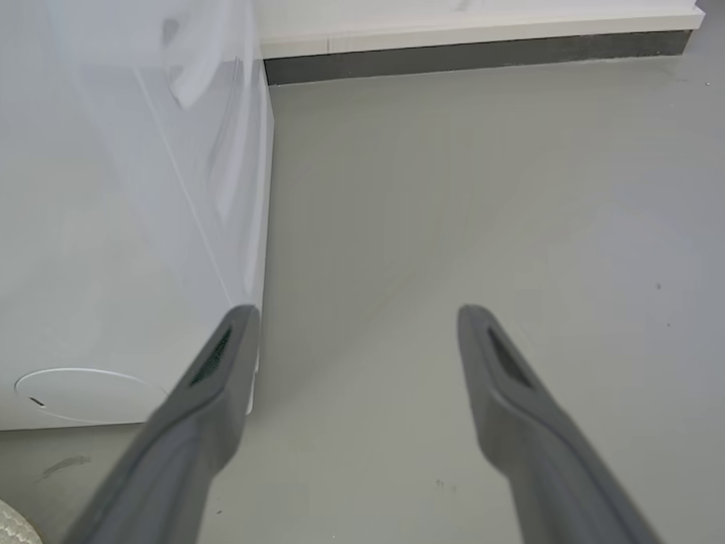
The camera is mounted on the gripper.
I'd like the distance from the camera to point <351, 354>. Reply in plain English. The camera is separated from point <351, 354> by 517 millimeters.
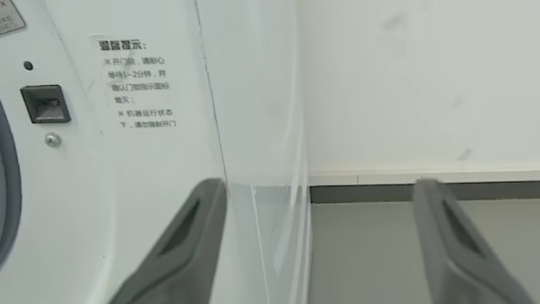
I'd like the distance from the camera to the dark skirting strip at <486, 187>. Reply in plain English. The camera is separated from the dark skirting strip at <486, 187> by 917 millimeters.
